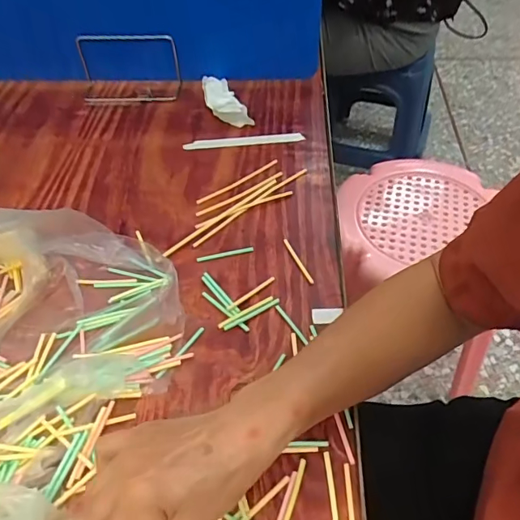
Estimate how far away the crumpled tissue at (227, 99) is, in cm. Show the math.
Opposite edges: (203, 76), (241, 127)
True size ≈ 9.4 cm
Size in the image = √((241 - 203)² + (127 - 76)²) = 64 px
Focal length ≈ 460 px
Distance = focal length · true size / size in the image = 460 · 9.4 / 64 = 67.6 cm
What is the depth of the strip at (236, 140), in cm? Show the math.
Opposite edges: (182, 146), (304, 136)
True size ≈ 16.7 cm
Size in the image = √((304 - 182)² + (146 - 136)²) = 122 px
Distance = focal length · true size / size in the image = 460 · 16.7 / 122 = 63.0 cm
